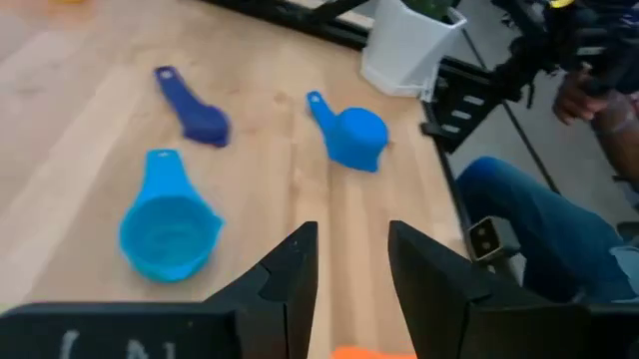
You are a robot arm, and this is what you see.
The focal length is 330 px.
| tool tip to the blue cup near <172, 224> | 23 cm. |
